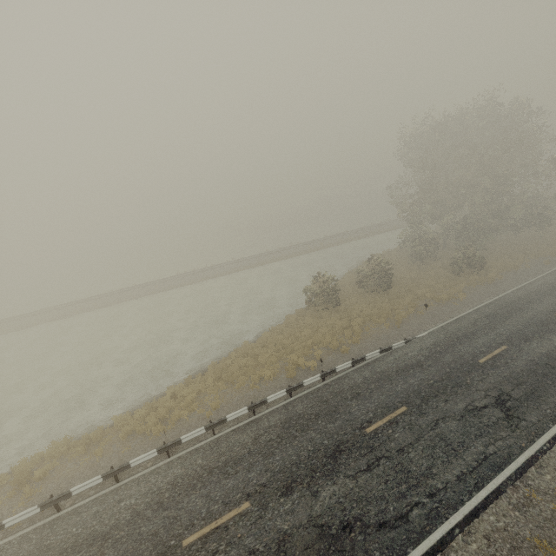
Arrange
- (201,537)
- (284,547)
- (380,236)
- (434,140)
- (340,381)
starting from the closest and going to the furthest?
(284,547) → (201,537) → (340,381) → (434,140) → (380,236)

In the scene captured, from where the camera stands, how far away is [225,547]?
839cm

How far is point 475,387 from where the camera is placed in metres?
12.6

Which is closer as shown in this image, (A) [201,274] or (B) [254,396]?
(B) [254,396]

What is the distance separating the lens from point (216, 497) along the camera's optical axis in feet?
32.4

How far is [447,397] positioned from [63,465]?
57.8ft

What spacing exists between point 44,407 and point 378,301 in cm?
2495

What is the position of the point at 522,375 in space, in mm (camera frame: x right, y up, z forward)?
(11264, -4502, 12805)

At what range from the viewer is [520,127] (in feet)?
91.1

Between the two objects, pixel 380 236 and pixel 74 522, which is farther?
pixel 380 236

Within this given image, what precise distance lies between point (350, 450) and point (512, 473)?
5152 millimetres

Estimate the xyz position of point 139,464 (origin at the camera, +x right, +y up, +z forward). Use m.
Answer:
(-6.01, -8.08, 12.05)

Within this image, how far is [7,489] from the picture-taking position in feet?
39.3

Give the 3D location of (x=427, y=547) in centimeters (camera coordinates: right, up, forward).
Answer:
(416, -748, 771)

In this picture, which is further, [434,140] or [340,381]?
[434,140]

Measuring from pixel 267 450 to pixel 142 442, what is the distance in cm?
633

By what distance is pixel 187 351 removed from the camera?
21750 mm

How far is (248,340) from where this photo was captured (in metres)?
21.4

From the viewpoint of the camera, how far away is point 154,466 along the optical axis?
38.1 feet

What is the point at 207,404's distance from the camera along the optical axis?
49.0ft

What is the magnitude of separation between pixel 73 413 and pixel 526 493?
21.9 metres

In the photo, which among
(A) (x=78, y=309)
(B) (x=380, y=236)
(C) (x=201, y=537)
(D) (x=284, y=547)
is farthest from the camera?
(B) (x=380, y=236)
